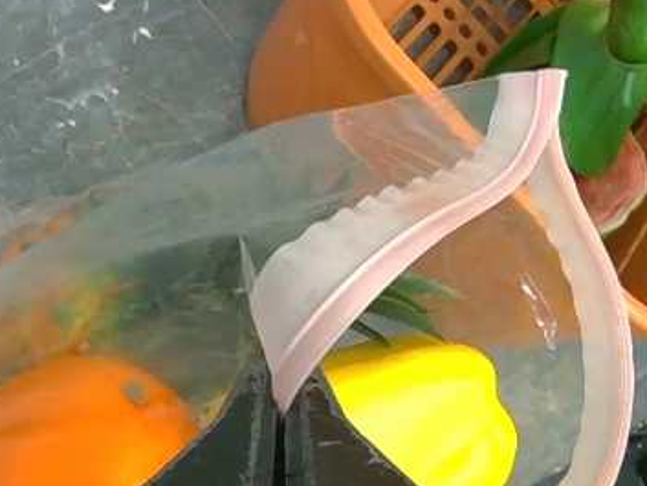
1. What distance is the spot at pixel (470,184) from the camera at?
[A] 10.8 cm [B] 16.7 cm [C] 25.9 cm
B
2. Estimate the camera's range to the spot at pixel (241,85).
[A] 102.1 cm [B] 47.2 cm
B
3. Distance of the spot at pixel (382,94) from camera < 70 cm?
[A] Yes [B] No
A
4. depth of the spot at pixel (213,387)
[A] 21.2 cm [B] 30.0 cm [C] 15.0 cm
A
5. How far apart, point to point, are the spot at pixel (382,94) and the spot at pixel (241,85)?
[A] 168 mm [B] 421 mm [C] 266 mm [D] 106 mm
A
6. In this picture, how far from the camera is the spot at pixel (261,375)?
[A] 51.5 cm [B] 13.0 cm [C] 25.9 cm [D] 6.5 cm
B
